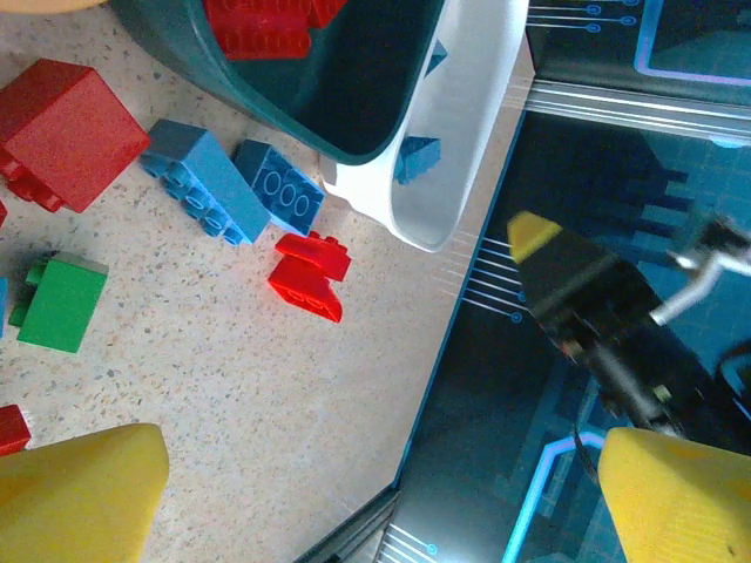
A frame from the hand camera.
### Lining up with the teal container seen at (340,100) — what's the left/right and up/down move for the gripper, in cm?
left 2.6 / up 4.6

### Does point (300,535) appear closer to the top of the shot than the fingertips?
no

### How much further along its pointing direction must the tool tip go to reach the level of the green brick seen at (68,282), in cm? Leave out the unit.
7.7

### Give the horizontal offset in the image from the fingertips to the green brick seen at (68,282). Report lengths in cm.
left 11.4

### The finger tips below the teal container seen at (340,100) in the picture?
yes

